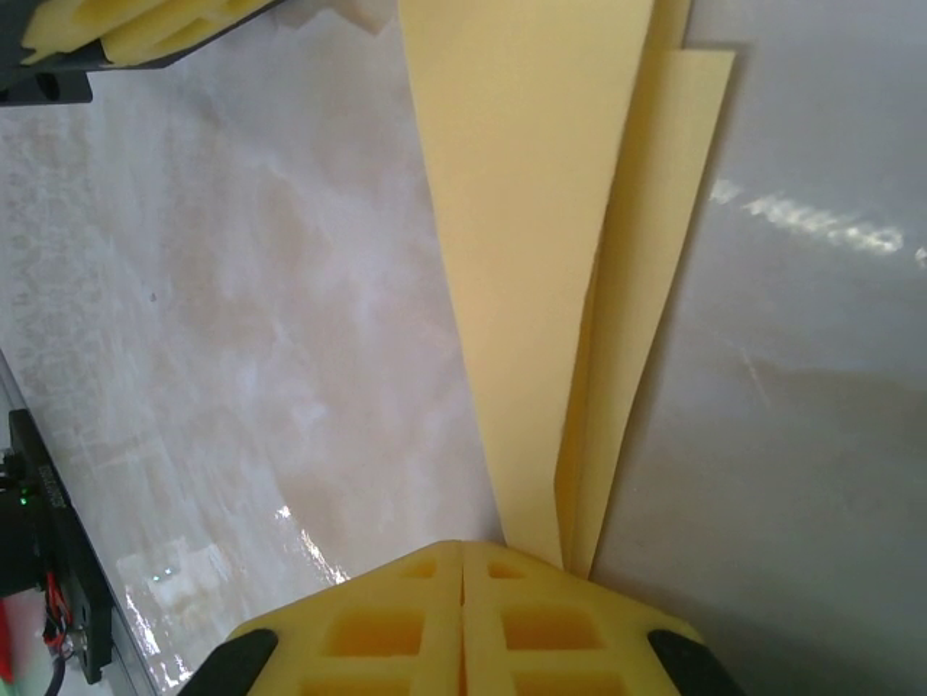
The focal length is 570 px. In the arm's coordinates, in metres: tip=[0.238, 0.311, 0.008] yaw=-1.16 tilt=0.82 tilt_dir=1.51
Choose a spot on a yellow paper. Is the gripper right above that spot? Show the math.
Yellow paper: at (523, 86)
Spot straight below the gripper: (477, 564)
Offset right in the picture ≈ 0.013 m
Offset up in the picture ≈ 0.072 m
Picture right, in the arm's axes = (cos(yaw), sin(yaw)) = (cos(-1.16), sin(-1.16)) = (0.399, -0.917)
Picture up, in the arm's axes = (-sin(yaw), cos(yaw)) = (0.917, 0.399)
Move = offset right * picture right + offset up * picture up = 0.013 * (0.399, -0.917) + 0.072 * (0.917, 0.399) = (0.071, 0.017) m
Goal = tip + move = (0.238, 0.311) + (0.071, 0.017) = (0.309, 0.328) m
Distance to move = sqrt(0.071^2 + 0.017^2) = 0.073 m
Lined up (within 0.02 m)? 0.073 >= 0.02, so no
